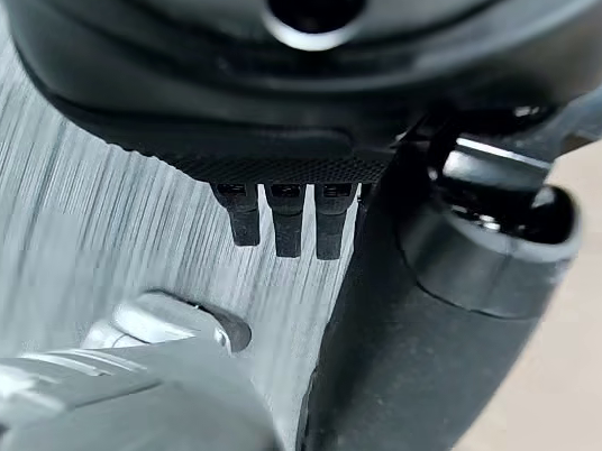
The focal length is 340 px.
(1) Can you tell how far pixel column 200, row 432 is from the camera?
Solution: 15.0 centimeters
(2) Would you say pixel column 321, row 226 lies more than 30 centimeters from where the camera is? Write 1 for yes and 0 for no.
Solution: 0
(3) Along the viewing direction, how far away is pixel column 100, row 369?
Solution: 16.0 centimeters
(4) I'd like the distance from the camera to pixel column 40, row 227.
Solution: 49.9 centimeters
